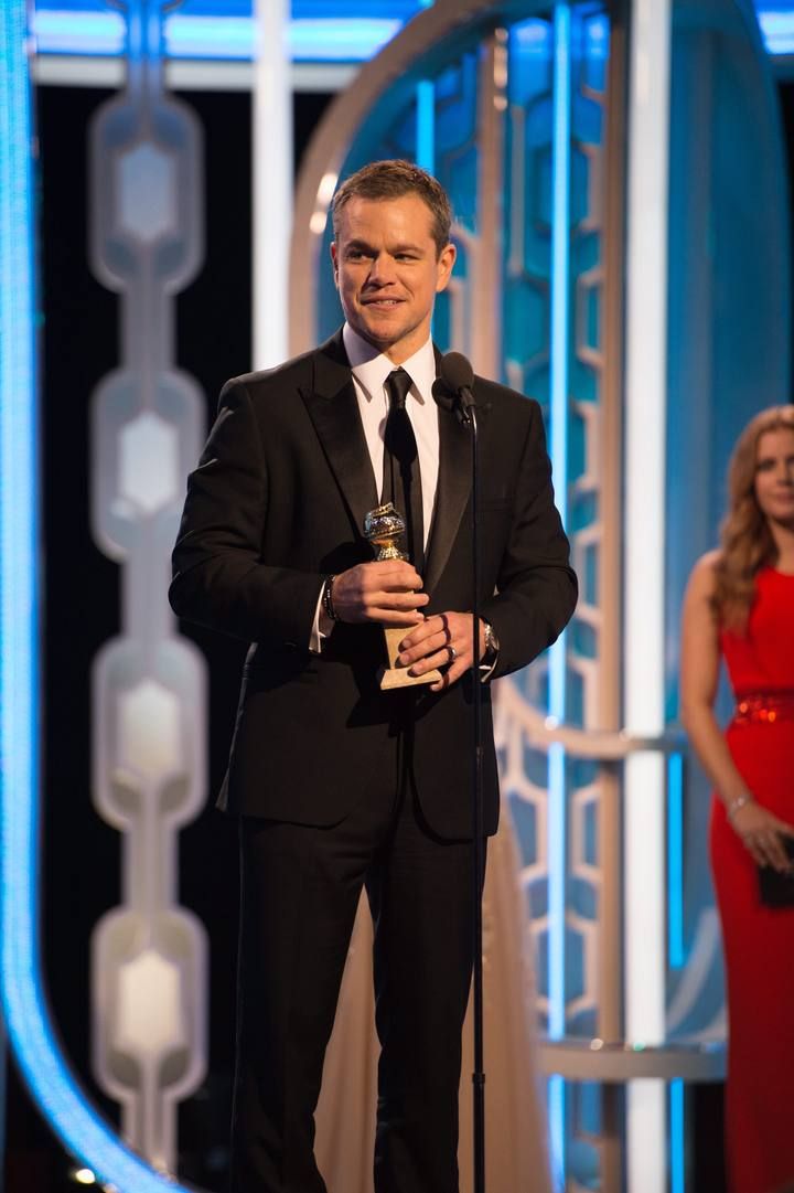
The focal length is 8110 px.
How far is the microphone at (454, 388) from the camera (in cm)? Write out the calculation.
Edge pixels: (460, 353), (460, 422)
Actual size across the line of sight ≈ 9.4 cm
Size in the image = 422 − 353 = 69 px
Distance from the camera = focal length × actual size / size in the image = 8110 × 9.4 / 69 = 1104.8 cm
